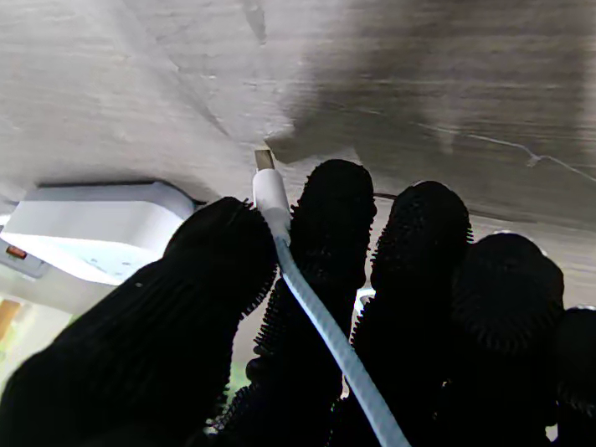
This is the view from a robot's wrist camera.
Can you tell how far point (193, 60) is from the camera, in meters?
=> 0.109
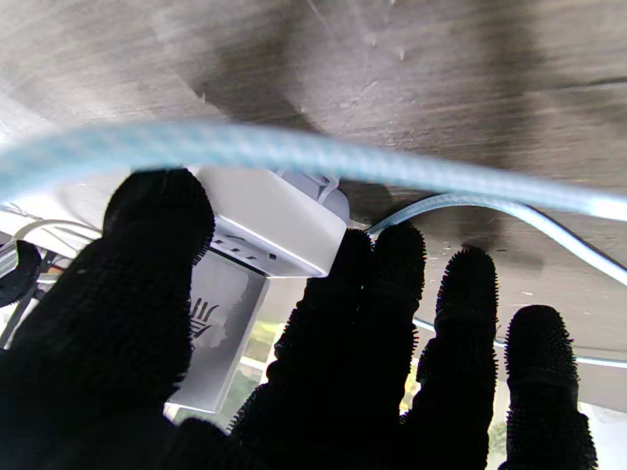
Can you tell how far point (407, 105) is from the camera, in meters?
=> 0.073
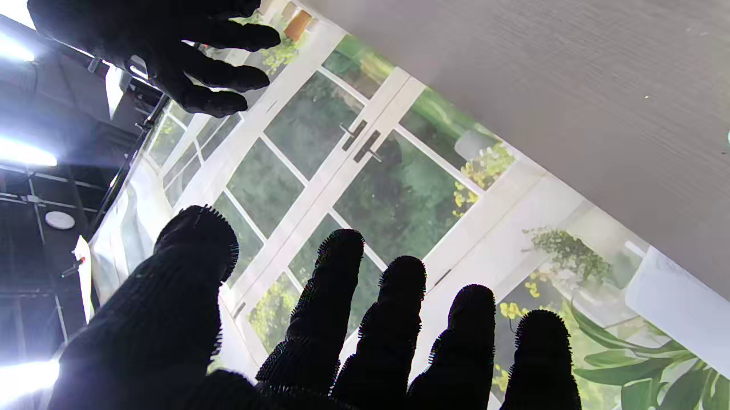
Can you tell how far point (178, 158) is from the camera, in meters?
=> 0.962
